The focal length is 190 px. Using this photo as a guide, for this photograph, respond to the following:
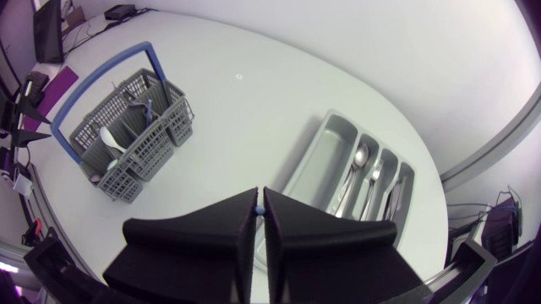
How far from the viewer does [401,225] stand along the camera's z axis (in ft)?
1.01

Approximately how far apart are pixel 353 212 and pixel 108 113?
0.54m

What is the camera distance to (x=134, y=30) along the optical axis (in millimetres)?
614

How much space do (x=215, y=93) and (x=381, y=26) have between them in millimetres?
543

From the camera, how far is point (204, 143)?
393 millimetres

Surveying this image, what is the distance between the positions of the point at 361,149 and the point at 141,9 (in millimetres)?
1217

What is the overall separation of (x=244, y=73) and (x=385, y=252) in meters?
0.54

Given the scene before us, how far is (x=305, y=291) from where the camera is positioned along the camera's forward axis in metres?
0.03

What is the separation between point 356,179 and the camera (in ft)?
1.29

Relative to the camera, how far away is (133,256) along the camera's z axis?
0.04m

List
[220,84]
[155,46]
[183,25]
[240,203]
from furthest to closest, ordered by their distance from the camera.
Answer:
[183,25] > [155,46] > [220,84] > [240,203]

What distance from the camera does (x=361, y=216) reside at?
1.151ft

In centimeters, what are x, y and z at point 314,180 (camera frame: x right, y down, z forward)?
(10.6, 7.9, 38.4)

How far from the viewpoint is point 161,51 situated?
54.1cm

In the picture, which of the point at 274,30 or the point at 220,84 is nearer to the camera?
the point at 220,84

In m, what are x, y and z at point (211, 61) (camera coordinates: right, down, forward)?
(-0.154, -0.246, 0.532)

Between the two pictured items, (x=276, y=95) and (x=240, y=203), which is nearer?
(x=240, y=203)

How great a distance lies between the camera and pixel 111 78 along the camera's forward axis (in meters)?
0.46

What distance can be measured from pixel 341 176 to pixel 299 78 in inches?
13.00

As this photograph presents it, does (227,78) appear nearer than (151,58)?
No

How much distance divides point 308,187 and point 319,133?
4.33 inches

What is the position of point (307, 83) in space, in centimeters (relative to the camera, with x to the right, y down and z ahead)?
(13.1, -17.4, 53.7)

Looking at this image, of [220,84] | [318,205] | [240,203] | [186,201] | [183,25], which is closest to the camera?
[240,203]
